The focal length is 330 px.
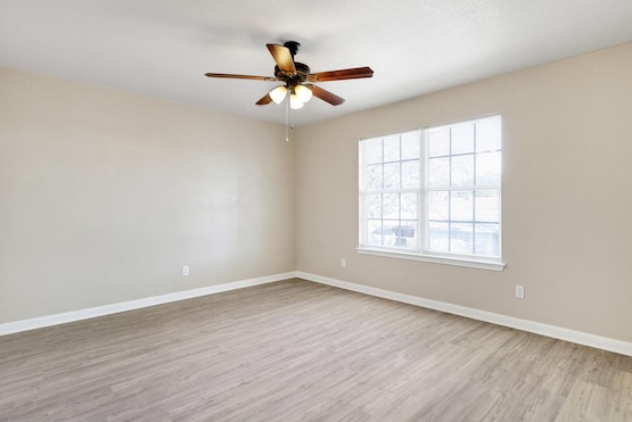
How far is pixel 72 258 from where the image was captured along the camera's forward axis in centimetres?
382

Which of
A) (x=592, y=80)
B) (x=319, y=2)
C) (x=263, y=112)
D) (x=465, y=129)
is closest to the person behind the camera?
(x=319, y=2)

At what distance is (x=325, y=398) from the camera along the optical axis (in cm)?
223

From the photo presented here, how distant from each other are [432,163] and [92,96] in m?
4.11

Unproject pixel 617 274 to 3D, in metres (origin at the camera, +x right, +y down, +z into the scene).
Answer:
(2.59, 0.54, 2.79)

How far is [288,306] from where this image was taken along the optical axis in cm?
424

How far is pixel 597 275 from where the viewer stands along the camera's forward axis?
2896mm

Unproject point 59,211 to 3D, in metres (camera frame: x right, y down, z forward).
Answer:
(-2.79, -0.01, 3.73)

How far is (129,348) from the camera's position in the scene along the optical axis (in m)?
3.07

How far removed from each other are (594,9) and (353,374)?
3143 mm

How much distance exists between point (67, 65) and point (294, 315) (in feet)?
11.4

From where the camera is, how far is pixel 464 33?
2.60 m

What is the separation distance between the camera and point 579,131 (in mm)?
2957

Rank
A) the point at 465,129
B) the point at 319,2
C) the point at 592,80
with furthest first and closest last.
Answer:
1. the point at 465,129
2. the point at 592,80
3. the point at 319,2

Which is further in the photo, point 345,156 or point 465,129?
point 345,156

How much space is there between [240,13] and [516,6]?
1928mm

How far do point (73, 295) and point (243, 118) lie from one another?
10.4 ft

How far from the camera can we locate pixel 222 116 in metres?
5.01

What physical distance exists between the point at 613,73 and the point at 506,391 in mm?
2795

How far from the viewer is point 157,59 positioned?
3.16 m

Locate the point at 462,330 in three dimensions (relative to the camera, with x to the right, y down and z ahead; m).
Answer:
(1.49, 1.20, 3.36)

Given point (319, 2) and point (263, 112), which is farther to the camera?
point (263, 112)

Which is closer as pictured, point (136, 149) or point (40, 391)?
point (40, 391)
